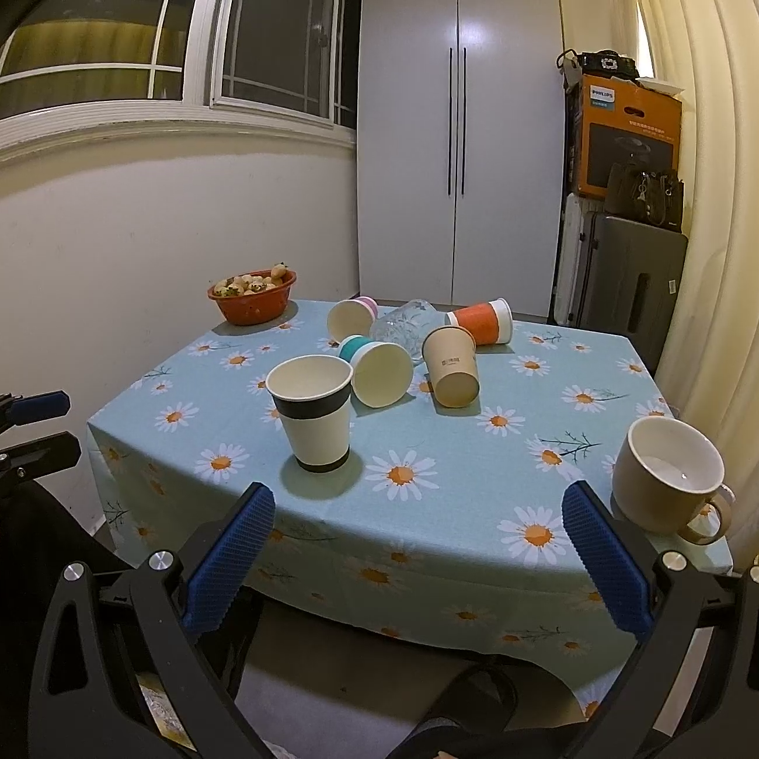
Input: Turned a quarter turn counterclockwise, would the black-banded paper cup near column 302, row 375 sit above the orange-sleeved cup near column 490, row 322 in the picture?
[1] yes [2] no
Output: [2]
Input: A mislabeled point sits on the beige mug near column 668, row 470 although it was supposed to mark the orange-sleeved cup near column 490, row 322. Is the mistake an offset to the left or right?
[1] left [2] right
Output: [2]
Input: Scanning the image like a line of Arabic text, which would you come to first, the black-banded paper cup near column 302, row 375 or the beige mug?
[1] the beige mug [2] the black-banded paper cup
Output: [1]
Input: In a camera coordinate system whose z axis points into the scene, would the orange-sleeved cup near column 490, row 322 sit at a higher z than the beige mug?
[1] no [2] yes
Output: [2]
